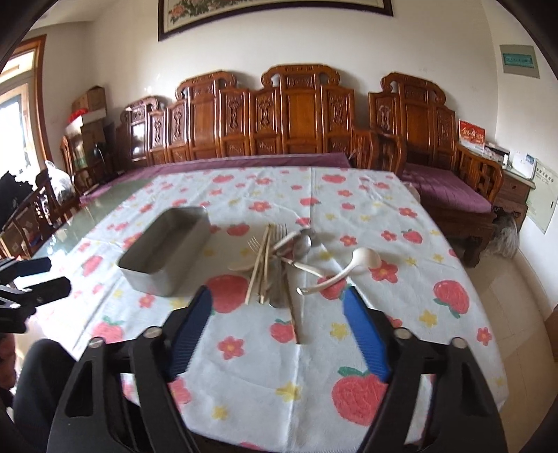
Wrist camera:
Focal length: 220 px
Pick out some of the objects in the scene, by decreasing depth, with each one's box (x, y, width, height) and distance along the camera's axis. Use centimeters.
wooden sofa: [116, 64, 386, 202], 111.8 cm
wooden armchair: [369, 73, 134, 194], 111.7 cm
gray metal tray: [118, 207, 92, 90], 38.4 cm
white ladle: [297, 247, 85, 48], 33.3 cm
wooden chopstick: [259, 224, 17, 80], 31.4 cm

